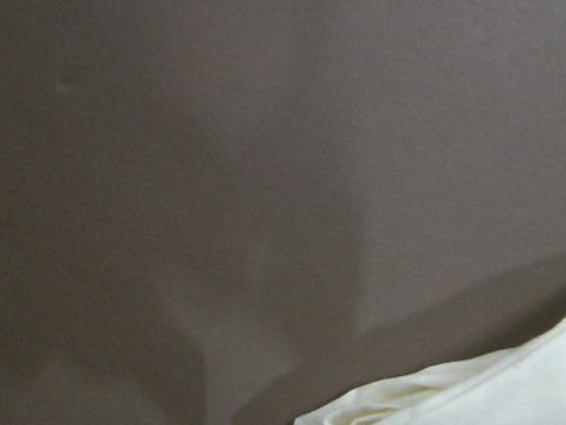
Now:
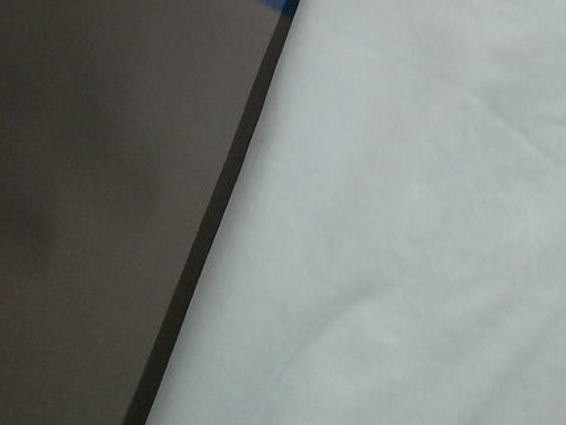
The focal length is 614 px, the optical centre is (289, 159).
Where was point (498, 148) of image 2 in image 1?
out of view
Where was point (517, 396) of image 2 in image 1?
out of view
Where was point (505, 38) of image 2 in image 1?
out of view
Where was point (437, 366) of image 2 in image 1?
out of view
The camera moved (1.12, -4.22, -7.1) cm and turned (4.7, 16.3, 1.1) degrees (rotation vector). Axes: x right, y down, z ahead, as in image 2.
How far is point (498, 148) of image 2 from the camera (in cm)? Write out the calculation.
In image 1: out of view, so can't triangulate
Depth ≈ 33.4 cm
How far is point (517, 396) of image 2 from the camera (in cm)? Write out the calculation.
In image 1: out of view, so can't triangulate
Depth ≈ 32.3 cm
